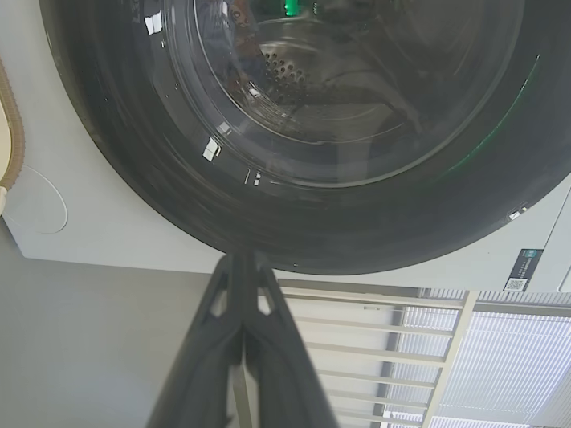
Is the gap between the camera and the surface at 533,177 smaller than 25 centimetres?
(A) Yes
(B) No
B
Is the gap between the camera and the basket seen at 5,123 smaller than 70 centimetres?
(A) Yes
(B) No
A
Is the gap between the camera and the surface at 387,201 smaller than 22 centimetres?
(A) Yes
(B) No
B
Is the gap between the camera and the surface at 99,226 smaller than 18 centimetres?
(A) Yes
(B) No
B
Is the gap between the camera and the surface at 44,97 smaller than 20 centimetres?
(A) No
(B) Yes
A
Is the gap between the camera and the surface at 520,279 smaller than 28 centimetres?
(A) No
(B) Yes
A
